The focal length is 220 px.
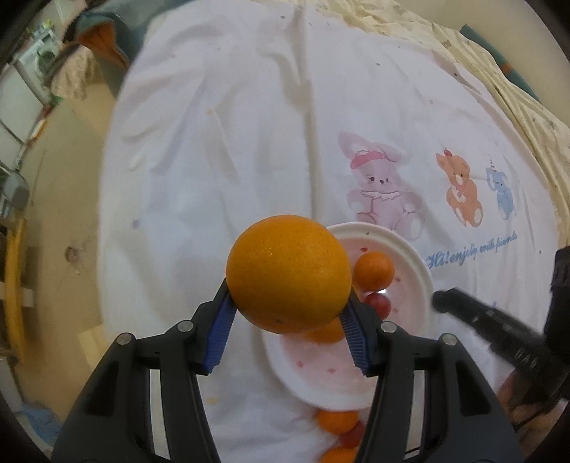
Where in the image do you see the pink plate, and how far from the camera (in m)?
(416, 270), 0.222 m

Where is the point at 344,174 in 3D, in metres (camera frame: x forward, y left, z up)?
(0.256, -0.071, 0.066)

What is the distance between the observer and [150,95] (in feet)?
0.68

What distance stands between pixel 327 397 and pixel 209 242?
0.19 metres

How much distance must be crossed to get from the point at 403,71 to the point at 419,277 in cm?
43.8

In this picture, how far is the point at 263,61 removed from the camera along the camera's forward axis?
0.29 metres

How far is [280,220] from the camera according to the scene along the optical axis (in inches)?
3.70

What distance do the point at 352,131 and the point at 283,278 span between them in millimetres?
266

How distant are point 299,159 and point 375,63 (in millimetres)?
325

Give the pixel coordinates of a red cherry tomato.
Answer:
(378, 303)

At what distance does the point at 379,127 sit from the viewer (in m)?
0.28

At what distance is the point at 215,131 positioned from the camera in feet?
0.77

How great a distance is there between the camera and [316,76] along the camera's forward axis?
28.5 centimetres

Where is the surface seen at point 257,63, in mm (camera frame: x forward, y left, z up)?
(285, 48, 272)

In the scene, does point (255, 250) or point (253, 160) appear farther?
point (253, 160)

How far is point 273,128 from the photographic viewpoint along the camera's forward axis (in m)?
0.25

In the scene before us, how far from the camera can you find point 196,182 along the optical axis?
0.21 m

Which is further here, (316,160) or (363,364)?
(316,160)
